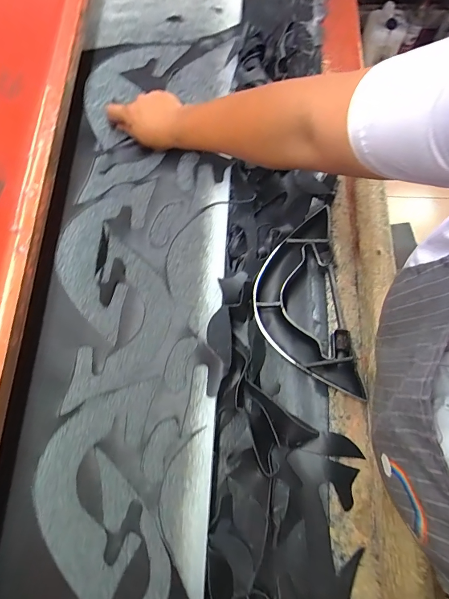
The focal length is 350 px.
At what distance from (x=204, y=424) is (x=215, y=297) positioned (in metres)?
0.164

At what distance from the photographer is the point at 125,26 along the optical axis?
63.8 centimetres

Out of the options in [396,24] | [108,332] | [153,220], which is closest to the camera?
[108,332]

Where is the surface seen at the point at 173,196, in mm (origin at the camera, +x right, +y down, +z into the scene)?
(-76, -153, 525)

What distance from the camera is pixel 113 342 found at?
463 mm

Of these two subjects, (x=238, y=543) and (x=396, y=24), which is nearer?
(x=238, y=543)

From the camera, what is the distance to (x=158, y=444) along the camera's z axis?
425mm

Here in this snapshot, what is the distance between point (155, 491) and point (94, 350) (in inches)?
7.44

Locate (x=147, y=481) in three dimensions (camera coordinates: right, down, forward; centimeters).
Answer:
(-9.0, 21.3, 41.2)

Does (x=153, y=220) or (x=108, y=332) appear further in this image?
(x=153, y=220)

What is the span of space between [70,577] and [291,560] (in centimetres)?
24.3

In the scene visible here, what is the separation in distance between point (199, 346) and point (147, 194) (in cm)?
25.1

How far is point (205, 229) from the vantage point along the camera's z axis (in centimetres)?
51.5

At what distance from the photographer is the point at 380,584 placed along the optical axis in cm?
38.3

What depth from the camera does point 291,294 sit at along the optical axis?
0.499 m

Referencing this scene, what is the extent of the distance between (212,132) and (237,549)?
0.501 metres

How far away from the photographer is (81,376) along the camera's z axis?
0.452 meters

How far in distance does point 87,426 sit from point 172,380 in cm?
11.6

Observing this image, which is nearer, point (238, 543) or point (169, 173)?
point (238, 543)

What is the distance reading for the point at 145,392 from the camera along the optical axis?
443 millimetres

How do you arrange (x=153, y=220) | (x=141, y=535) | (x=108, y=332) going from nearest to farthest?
1. (x=141, y=535)
2. (x=108, y=332)
3. (x=153, y=220)

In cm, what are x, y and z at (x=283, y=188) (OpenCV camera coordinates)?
(9.3, -17.6, 55.7)

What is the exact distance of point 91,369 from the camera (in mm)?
454
